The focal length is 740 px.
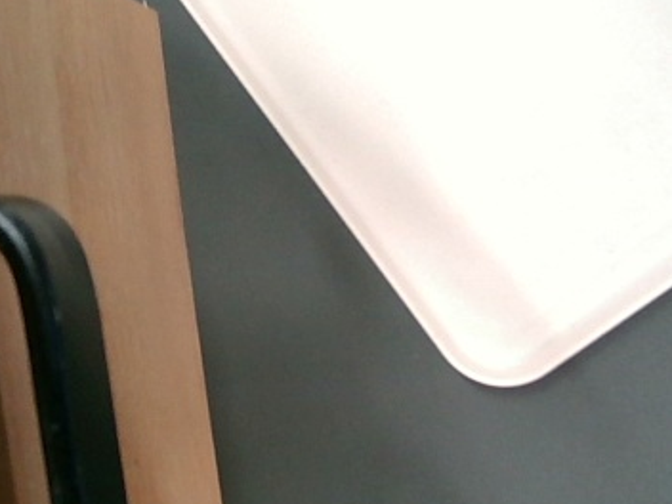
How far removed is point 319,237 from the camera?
1.269ft

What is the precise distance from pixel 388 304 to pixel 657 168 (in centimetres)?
14.4

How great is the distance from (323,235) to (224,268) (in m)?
0.06

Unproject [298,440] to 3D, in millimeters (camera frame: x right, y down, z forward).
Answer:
(-20, 102, 396)

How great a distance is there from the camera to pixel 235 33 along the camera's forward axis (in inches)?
15.55

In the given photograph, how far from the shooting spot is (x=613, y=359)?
34.3 centimetres

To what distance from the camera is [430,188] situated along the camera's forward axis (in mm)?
366

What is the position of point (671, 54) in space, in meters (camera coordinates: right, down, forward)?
(0.151, -0.089, 0.329)

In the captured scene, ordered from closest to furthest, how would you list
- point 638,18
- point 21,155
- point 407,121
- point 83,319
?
point 83,319 < point 21,155 < point 638,18 < point 407,121

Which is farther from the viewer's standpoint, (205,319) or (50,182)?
(205,319)

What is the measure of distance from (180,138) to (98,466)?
0.31 m

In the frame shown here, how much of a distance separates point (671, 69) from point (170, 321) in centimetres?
25.1

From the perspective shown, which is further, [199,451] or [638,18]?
[638,18]

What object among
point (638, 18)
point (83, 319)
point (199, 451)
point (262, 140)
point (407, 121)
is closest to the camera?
point (83, 319)

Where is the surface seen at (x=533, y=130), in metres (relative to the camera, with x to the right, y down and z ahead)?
(0.094, -0.058, 0.349)

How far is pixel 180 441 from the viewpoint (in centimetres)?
21.4

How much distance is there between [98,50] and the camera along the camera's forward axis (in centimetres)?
20.6

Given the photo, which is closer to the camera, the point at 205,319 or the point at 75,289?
the point at 75,289

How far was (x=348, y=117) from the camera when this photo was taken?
1.239ft

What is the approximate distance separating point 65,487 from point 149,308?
10.0 centimetres

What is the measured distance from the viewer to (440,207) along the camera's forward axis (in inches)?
14.37

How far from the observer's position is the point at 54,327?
11.5 cm

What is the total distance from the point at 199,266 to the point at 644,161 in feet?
0.77
